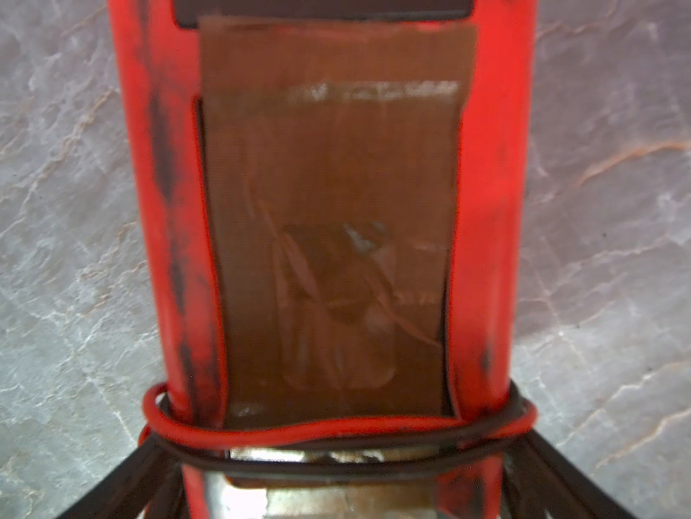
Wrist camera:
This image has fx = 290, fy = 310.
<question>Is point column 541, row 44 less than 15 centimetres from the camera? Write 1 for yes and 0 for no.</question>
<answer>1</answer>
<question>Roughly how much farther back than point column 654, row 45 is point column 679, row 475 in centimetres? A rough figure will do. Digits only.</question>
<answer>3</answer>
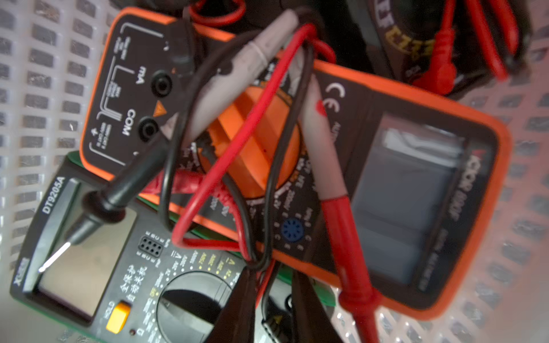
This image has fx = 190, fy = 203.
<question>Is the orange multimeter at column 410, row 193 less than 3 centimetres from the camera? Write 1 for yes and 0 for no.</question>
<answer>0</answer>
